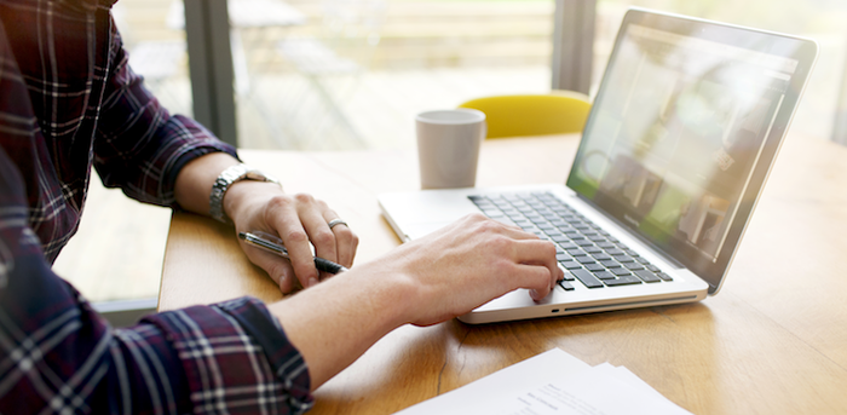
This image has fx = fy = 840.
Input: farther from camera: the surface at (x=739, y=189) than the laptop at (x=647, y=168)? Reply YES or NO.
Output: NO
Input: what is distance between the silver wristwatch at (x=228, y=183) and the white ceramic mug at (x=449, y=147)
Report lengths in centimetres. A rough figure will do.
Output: 25 cm
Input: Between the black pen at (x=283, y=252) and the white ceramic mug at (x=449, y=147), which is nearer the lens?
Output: the black pen
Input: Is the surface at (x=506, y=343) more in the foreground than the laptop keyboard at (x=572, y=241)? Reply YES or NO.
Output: YES
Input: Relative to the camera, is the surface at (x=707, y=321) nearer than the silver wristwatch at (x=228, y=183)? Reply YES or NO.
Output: YES
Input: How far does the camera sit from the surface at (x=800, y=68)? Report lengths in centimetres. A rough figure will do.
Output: 69 cm
